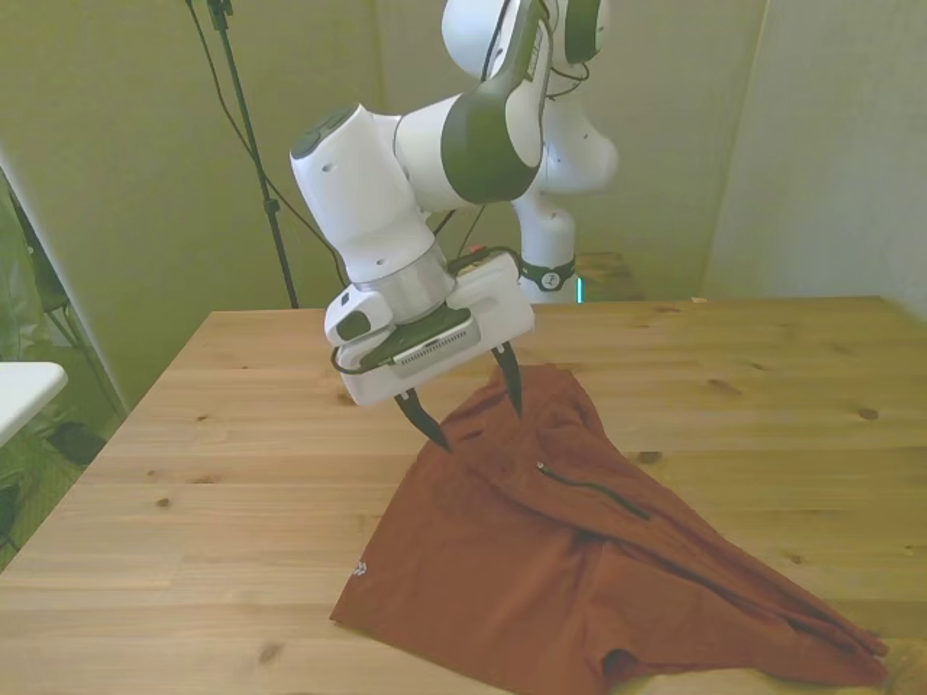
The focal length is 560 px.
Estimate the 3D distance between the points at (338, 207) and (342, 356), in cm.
14.6
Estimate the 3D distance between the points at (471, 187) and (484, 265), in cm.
8.7
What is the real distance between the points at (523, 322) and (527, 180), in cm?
14.1
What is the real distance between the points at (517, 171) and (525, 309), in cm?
14.0
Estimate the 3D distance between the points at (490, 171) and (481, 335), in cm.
16.4
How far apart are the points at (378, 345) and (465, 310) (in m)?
0.09
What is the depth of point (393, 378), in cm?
56.5
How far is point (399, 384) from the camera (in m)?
0.57
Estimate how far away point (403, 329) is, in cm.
53.5
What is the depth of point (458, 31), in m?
0.61
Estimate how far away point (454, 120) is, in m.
0.47
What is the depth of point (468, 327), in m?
0.56
